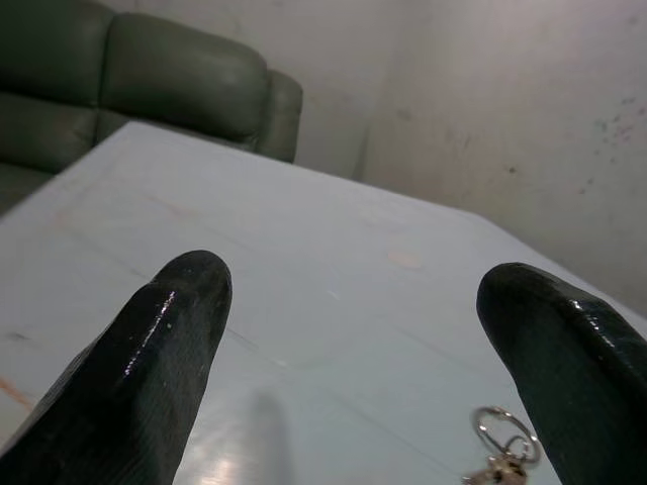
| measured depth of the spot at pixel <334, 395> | 0.244 metres |
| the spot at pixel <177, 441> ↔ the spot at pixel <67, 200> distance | 0.366 metres |
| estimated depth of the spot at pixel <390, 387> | 0.266 metres |
